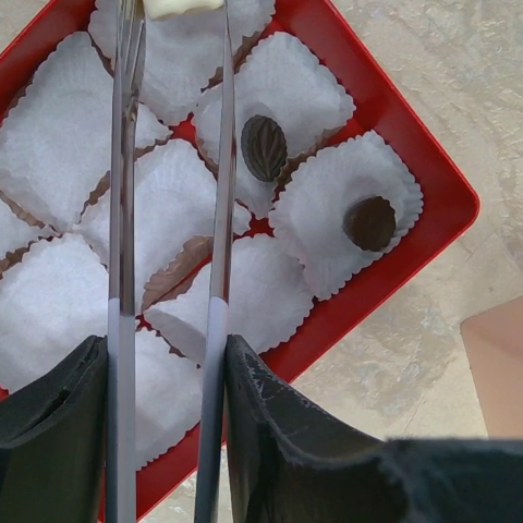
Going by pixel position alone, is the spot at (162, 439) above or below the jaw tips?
below
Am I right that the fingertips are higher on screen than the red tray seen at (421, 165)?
no
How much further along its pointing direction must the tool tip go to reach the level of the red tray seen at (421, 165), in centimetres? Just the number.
11.8
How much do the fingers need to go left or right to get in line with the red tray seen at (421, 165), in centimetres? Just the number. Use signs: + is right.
12.5
